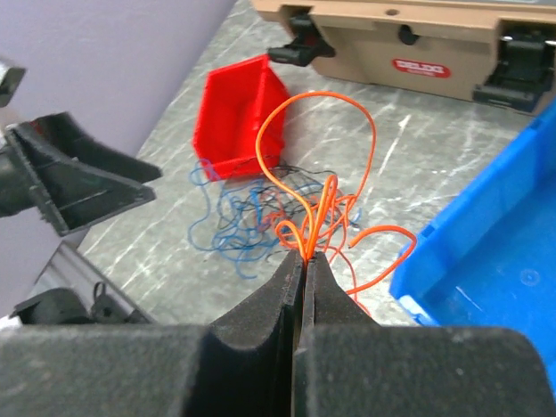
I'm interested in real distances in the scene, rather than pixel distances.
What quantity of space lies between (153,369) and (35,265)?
0.890 meters

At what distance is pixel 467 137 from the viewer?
0.461 metres

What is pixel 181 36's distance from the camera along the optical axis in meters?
0.841

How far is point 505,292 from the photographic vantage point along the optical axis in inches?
14.69

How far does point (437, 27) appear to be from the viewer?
34.3 centimetres

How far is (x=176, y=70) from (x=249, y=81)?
0.288 metres

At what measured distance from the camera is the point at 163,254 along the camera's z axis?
660 millimetres

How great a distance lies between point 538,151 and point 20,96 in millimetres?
762

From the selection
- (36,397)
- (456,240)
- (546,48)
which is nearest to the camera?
(36,397)

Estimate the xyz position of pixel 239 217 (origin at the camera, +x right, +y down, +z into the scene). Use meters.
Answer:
(-0.057, 0.014, 0.605)

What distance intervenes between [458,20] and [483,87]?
0.068m

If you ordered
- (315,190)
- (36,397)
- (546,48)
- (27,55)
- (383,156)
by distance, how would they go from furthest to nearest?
(27,55) > (315,190) > (383,156) > (546,48) > (36,397)

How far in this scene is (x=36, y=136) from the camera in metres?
0.346

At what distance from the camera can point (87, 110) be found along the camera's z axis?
2.498 ft

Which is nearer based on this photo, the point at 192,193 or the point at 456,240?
the point at 456,240

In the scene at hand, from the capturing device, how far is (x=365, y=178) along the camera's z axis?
499 millimetres

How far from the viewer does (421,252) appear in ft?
1.104

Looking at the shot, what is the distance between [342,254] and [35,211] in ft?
1.955

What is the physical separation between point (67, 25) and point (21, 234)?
38.1 centimetres

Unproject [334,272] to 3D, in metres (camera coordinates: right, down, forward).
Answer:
(0.073, 0.081, 0.487)

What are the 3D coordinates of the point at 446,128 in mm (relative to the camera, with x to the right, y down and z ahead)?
(219, -104, 480)

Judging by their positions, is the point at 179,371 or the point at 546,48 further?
the point at 546,48

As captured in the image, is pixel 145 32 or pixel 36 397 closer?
pixel 36 397
